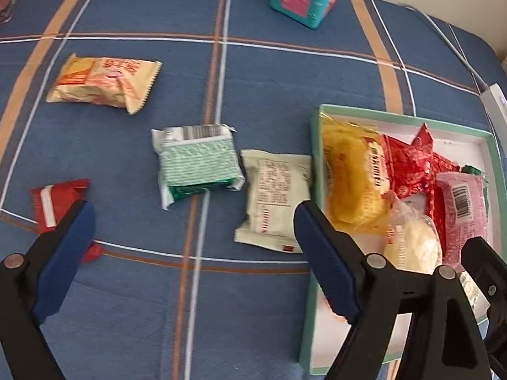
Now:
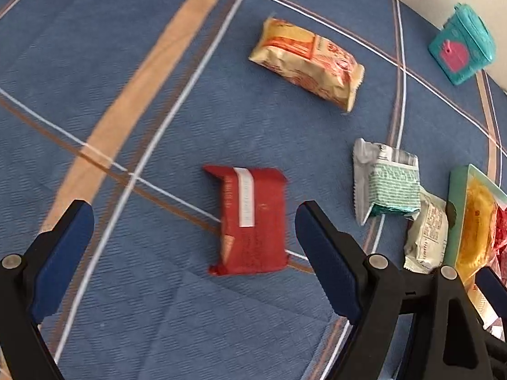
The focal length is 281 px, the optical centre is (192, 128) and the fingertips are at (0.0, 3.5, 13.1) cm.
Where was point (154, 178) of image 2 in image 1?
[9, 207]
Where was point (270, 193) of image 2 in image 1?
[62, 198]
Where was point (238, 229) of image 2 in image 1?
[46, 229]
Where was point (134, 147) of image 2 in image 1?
out of view
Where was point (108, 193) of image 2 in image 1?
out of view
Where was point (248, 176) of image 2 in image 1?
[47, 190]
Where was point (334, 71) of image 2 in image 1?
[107, 84]
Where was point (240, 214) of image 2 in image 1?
[45, 218]
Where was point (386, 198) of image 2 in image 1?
[178, 178]
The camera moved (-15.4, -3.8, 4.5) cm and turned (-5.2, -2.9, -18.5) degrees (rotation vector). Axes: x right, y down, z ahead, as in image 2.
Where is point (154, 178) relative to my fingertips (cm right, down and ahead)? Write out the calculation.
Match in image 1: (9, 207)
Lens distortion: too large to triangulate
Depth by eye ≈ 19.3 cm
Right of the camera = (x − centre x) × depth / focal length = (154 − 192) × 19.3 / 281 = -2.6 cm
Down from the camera = (y − centre y) × depth / focal length = (178 − 128) × 19.3 / 281 = 3.4 cm
From the fingertips = (right, down, depth) − fingertips = (-2.6, 3.4, 19.3) − (0.0, 3.5, 13.1) = (-2.6, -0.1, 6.2) cm
Would closing now pinch that exact spot? no
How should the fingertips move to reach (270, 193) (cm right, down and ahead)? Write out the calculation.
Match in image 1: (62, 198)
Lens distortion: too large to triangulate
Depth by eye ≈ 16.9 cm
Right of the camera ≈ 4.9 cm
Down from the camera ≈ 4.1 cm
From the fingertips = (right, down, depth) − fingertips = (4.9, 4.1, 16.9) − (0.0, 3.5, 13.1) = (4.9, 0.6, 3.8) cm
Would closing now pinch that exact spot? no
